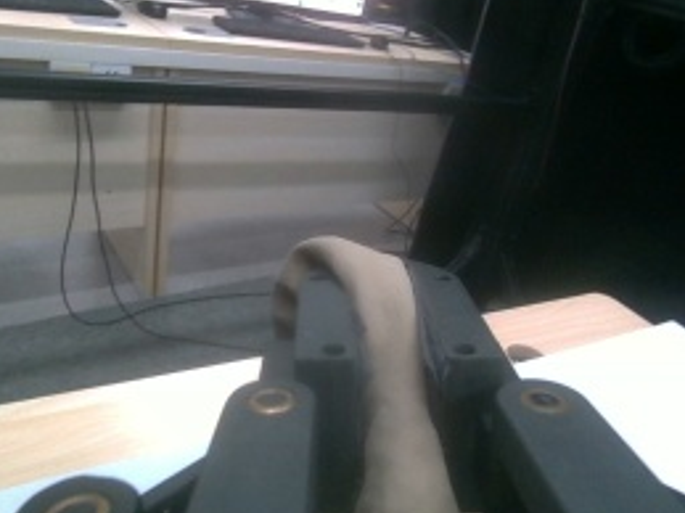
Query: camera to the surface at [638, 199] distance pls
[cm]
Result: 144.9
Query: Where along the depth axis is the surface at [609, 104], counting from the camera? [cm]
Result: 150.9
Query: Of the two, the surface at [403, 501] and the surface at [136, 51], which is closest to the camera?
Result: surface at [403, 501]
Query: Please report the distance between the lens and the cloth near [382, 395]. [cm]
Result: 8.6
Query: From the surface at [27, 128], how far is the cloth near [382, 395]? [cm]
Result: 132.3
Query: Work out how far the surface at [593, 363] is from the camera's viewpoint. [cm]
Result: 62.4
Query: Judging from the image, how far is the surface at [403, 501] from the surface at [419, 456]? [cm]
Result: 0.7
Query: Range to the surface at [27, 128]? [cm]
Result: 118.7
